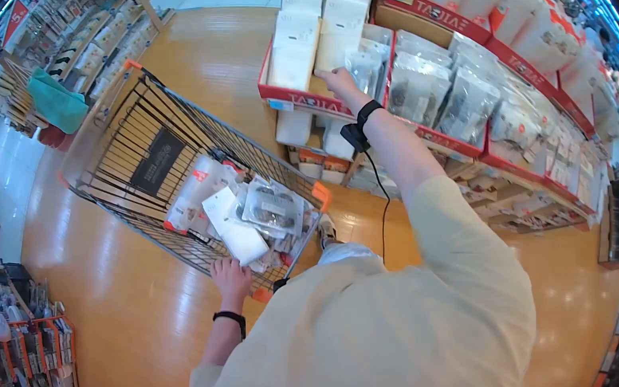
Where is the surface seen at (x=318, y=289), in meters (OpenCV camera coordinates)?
(0.015, 0.149, 0.361)

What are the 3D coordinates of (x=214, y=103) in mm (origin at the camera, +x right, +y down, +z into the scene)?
(-597, -578, 1402)

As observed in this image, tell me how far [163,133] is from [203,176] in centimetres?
24.7

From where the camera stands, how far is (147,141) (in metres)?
0.777

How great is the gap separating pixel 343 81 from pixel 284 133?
21.96 inches

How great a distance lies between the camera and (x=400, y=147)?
395 millimetres

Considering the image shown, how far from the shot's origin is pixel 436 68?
0.625m

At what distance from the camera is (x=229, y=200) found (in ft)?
2.992

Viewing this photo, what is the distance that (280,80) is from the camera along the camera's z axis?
29.55 inches

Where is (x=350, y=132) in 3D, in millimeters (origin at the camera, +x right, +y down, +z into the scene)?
(88, -130, 510)

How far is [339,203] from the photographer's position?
1537 millimetres

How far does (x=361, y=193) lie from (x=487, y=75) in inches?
42.06

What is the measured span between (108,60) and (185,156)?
1819 mm

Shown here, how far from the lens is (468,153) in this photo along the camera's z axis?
2.389ft

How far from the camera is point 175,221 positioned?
0.874 m

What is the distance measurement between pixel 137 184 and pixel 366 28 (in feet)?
3.423

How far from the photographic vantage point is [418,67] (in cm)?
62.4
